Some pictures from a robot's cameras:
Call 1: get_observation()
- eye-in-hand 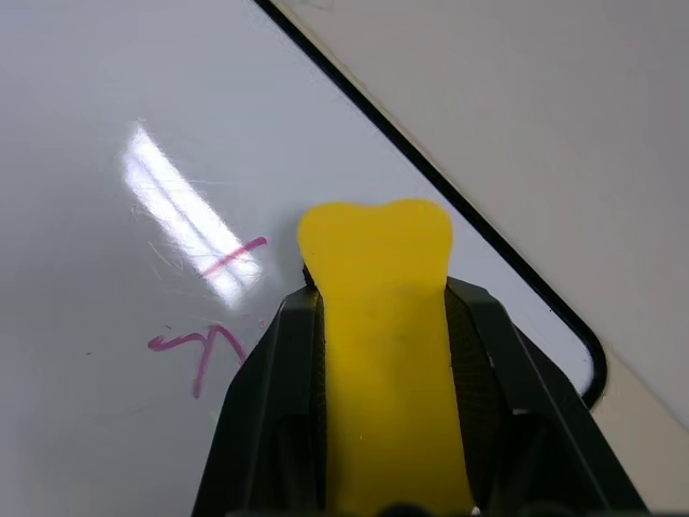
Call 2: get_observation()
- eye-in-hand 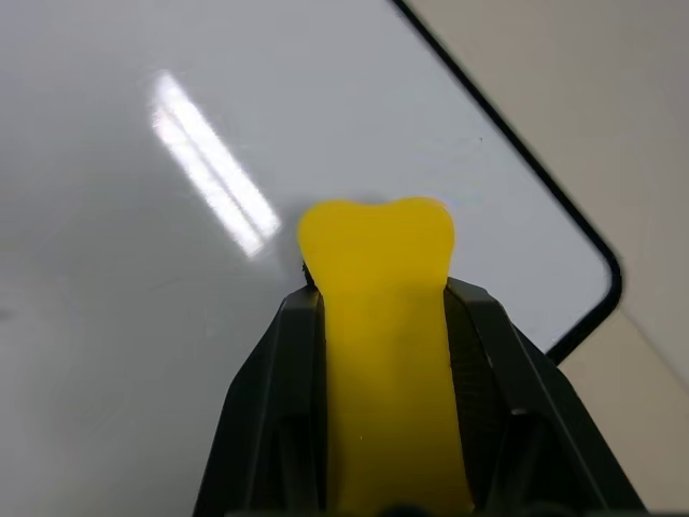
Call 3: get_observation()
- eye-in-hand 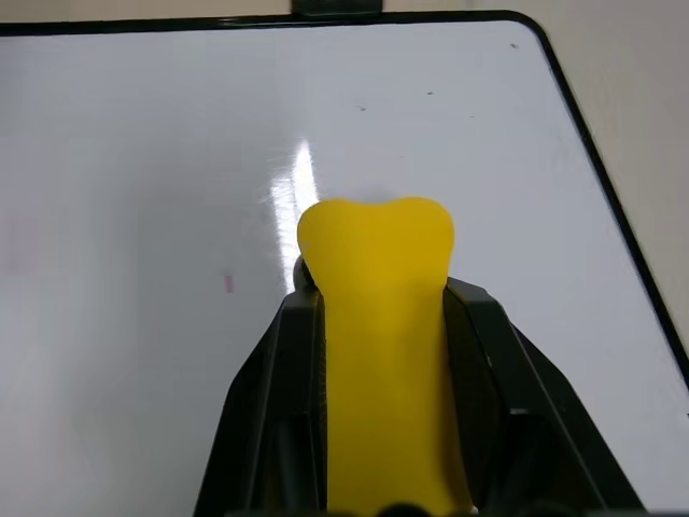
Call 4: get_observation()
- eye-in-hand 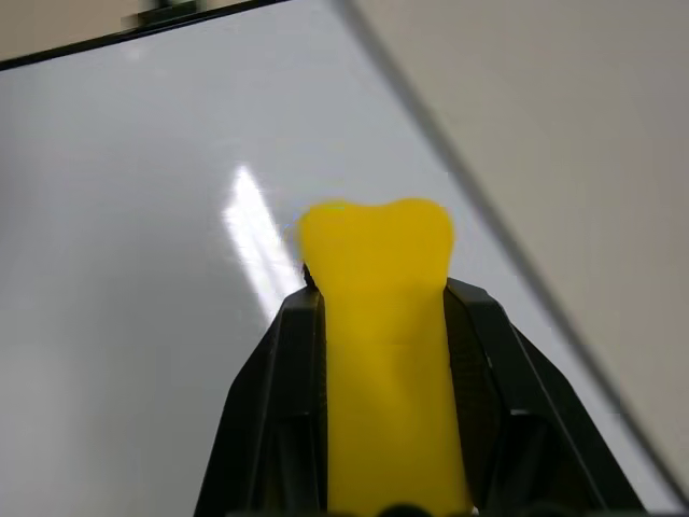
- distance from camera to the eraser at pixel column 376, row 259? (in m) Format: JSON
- {"estimate_m": 0.095}
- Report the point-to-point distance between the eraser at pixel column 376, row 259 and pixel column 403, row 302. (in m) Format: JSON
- {"estimate_m": 0.012}
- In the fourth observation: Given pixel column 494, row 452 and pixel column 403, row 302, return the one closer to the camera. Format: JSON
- {"estimate": "pixel column 494, row 452"}
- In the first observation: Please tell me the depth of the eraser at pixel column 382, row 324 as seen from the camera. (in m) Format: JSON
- {"estimate_m": 0.090}
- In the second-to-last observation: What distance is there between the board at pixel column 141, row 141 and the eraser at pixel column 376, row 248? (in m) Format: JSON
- {"estimate_m": 0.072}
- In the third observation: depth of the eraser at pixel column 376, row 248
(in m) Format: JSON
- {"estimate_m": 0.098}
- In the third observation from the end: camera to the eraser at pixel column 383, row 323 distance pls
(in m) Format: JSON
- {"estimate_m": 0.090}
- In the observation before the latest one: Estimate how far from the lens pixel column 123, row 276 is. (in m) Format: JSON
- {"estimate_m": 0.106}
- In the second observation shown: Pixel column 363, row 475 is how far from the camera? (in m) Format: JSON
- {"estimate_m": 0.078}
